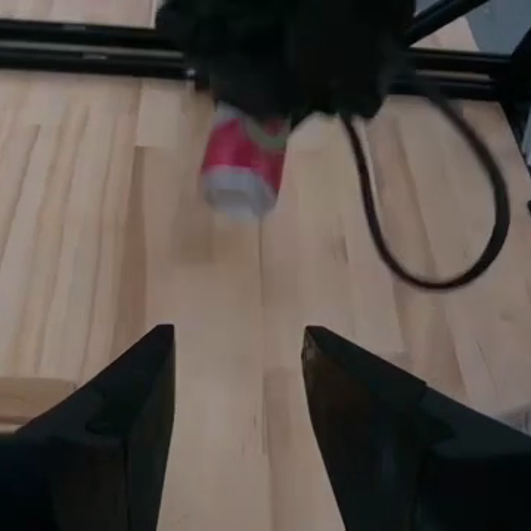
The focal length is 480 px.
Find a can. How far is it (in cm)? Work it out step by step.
Pixel: (244, 155)
Edges: (206, 155), (280, 174)
Span in pixels = √((280 − 206)² + (174 − 155)²) = 76 px
Physical span ≈ 5.9 cm
Depth = focal length × physical span / span in pixels = 480 × 5.9 / 76 = 37.3 cm
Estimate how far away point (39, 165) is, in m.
0.520
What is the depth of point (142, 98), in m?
0.583
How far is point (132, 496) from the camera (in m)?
0.064
